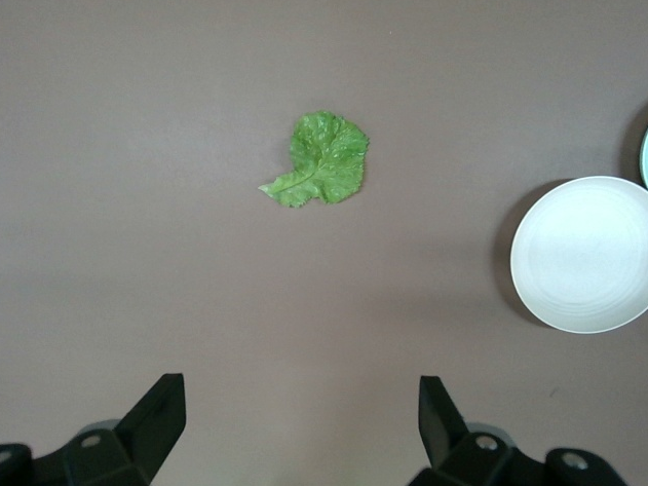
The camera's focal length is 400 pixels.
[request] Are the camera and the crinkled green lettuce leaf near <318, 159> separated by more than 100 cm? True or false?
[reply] false
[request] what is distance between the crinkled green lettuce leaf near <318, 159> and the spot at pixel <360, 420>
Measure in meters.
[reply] 0.42 m
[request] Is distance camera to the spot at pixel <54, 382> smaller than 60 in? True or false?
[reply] true
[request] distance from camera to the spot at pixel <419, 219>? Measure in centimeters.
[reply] 59 cm
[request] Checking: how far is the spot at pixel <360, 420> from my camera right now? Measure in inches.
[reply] 25 in
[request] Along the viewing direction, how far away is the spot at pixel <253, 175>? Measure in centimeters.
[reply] 60 cm
